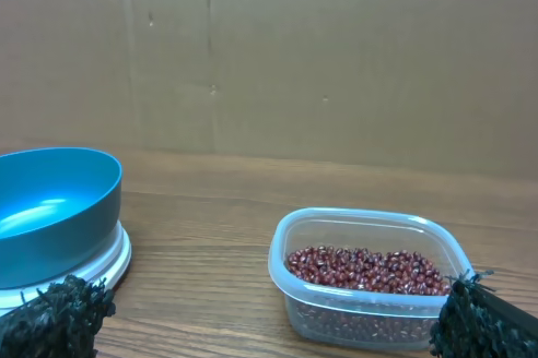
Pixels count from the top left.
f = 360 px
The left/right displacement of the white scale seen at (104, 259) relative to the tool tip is 15.6 cm left.
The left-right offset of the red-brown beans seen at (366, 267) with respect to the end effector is 8.0 cm right.
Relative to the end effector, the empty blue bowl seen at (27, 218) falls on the left.
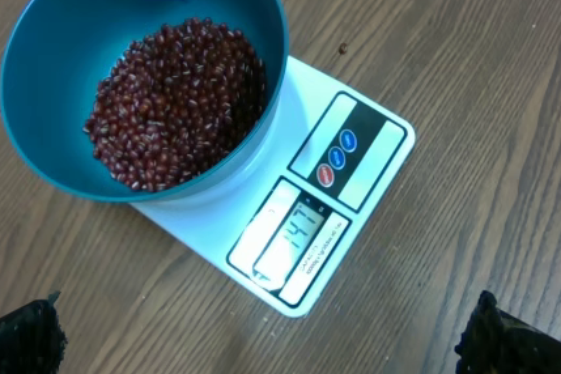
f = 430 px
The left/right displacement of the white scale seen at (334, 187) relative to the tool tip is 4.3 cm right.
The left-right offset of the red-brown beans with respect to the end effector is 5.4 cm left.
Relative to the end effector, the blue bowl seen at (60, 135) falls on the left.
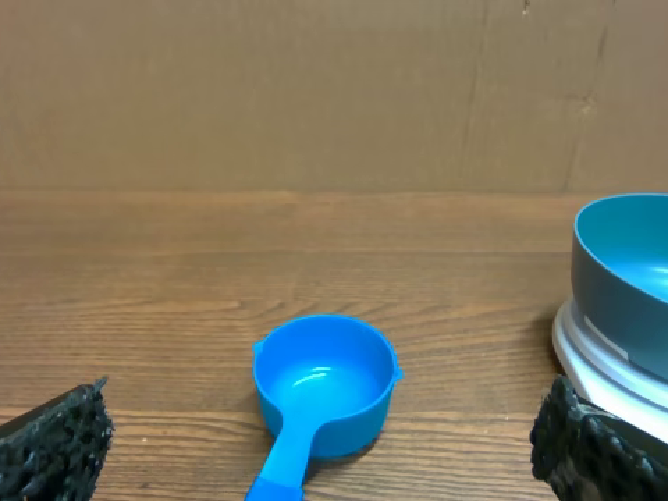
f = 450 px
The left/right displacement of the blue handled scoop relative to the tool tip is 0.8 cm left.
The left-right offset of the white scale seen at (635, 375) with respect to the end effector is 18.5 cm right.
